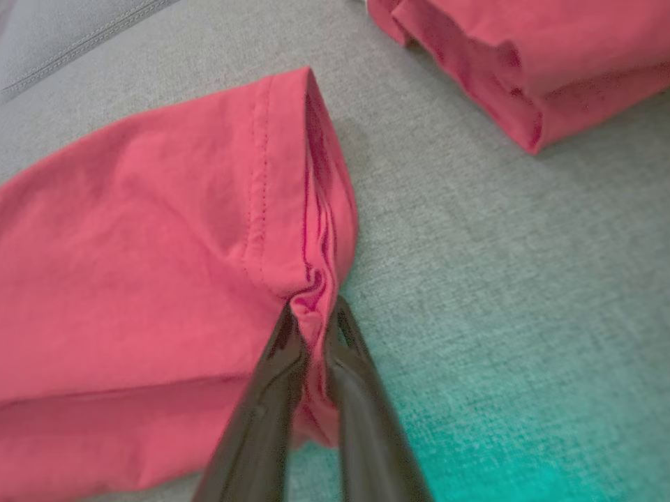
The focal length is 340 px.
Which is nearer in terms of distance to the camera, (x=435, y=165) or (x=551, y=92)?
(x=551, y=92)

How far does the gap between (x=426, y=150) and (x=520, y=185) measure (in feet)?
0.101

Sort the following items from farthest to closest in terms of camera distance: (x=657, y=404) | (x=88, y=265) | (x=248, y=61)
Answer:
(x=248, y=61)
(x=88, y=265)
(x=657, y=404)

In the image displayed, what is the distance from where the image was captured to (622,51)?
0.268 feet

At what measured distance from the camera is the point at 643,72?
0.300 feet

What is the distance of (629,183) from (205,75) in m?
0.173

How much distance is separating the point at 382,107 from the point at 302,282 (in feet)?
0.253

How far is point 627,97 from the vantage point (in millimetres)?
97

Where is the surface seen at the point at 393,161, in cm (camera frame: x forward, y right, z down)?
(12.0, 1.9, -3.0)

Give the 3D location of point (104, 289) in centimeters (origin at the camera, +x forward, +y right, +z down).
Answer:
(10.6, -7.5, 1.2)

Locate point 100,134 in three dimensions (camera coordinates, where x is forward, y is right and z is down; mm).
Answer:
(117, -82, -41)

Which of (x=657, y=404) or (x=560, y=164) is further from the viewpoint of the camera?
(x=560, y=164)

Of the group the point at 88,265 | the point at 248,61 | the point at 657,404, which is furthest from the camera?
the point at 248,61

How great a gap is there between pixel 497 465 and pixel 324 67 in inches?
6.00

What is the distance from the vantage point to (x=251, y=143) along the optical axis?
0.363 feet

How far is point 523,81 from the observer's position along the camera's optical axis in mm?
87

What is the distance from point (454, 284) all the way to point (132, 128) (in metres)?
0.118

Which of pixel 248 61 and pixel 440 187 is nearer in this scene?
pixel 440 187

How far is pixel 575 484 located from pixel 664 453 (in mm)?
21

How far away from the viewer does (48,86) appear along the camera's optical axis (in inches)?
8.91

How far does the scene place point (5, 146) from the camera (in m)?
0.194

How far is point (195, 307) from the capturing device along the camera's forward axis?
4.00 inches

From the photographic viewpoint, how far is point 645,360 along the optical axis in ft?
0.271
